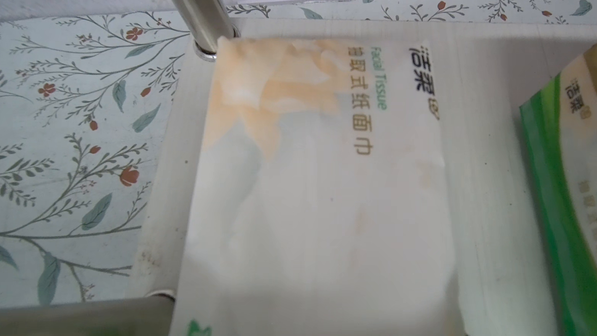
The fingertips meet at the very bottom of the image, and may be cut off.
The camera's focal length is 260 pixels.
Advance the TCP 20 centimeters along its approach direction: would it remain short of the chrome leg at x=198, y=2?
No
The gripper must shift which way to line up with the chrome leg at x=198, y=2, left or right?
left
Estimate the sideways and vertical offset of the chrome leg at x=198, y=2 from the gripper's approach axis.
Left: 6.9 centimeters, up: 10.7 centimeters
